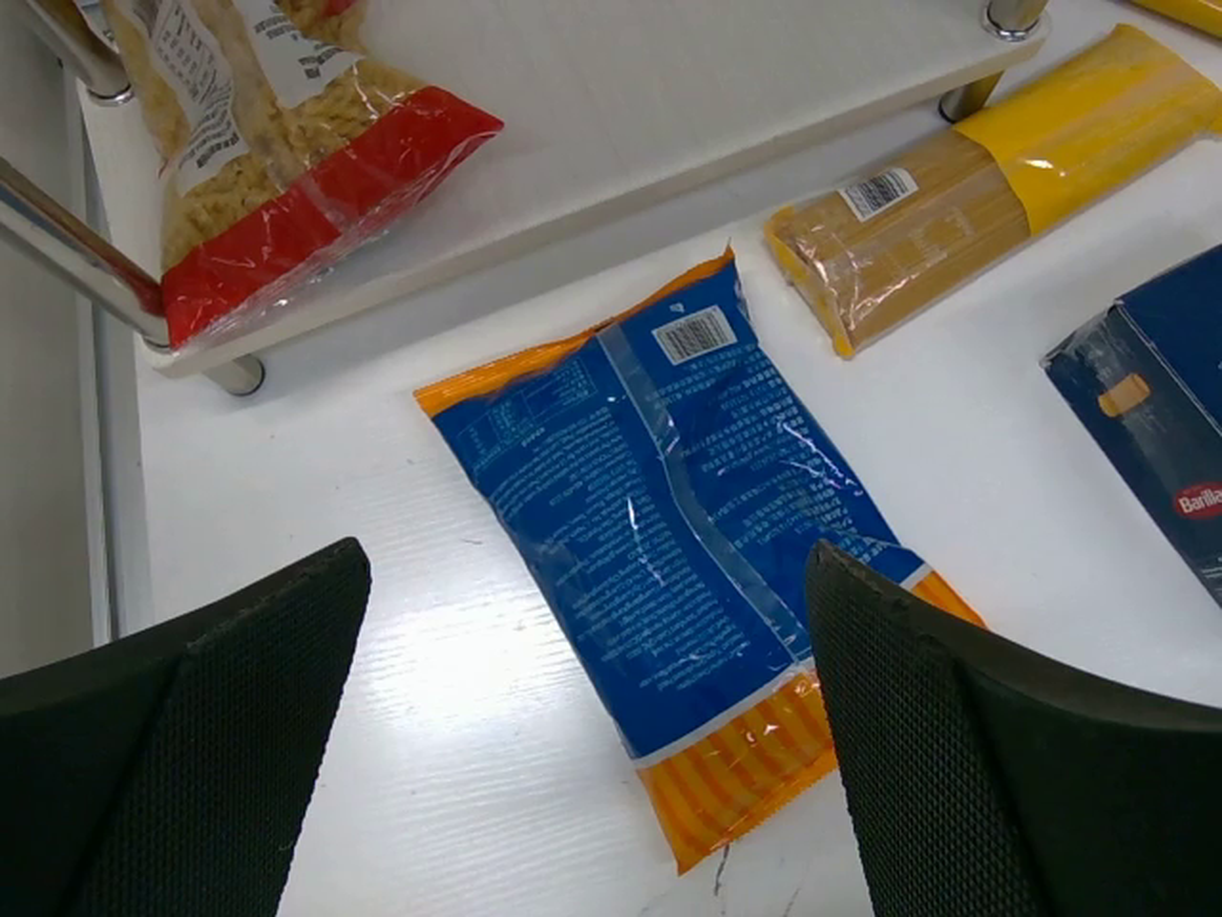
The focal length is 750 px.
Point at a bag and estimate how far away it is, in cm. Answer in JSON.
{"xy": [663, 486], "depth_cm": 34.3}
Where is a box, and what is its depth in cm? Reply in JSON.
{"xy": [1138, 371], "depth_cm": 35.2}
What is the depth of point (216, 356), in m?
0.359
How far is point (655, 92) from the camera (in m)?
0.391
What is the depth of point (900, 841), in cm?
9.6
